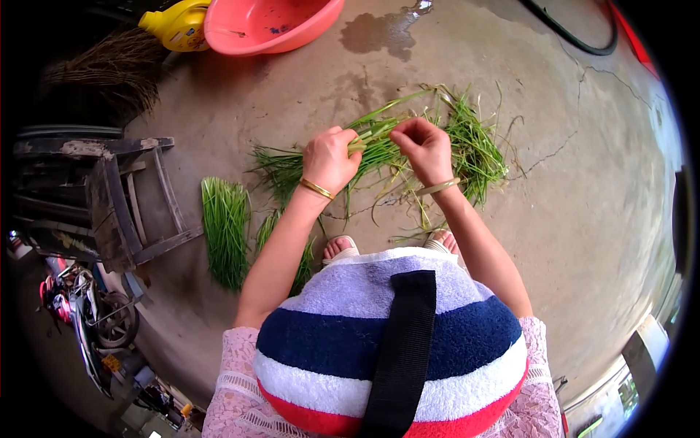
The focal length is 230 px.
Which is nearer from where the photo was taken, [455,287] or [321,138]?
[455,287]

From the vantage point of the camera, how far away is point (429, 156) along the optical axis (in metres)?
0.27

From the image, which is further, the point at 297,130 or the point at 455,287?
the point at 297,130

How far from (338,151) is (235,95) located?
41.0cm

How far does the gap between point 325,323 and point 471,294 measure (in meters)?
0.11

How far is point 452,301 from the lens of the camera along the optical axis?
0.13 meters

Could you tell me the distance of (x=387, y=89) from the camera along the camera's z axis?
40.4 cm

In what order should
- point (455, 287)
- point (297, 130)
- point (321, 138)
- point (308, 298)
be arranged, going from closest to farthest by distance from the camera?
point (455, 287) < point (308, 298) < point (321, 138) < point (297, 130)

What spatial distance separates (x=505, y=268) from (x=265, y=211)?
523mm

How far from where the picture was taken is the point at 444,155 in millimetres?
265

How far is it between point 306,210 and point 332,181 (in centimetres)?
5.1

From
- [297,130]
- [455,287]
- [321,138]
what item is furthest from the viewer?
[297,130]

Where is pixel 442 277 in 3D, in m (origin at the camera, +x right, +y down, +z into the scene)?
(0.064, 0.039, 0.141)

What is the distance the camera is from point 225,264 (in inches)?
23.42

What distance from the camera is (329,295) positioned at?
0.538 feet

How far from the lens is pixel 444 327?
0.12 meters

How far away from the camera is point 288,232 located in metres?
0.29

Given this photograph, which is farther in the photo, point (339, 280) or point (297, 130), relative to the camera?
point (297, 130)

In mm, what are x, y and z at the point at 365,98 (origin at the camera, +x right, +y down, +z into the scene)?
(36, -255, 418)

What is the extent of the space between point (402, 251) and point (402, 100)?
37.9 cm

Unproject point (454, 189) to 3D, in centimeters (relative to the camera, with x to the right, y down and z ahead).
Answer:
(13.8, -4.1, 26.8)

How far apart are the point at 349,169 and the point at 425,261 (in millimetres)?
194

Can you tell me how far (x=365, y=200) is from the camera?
1.606 feet
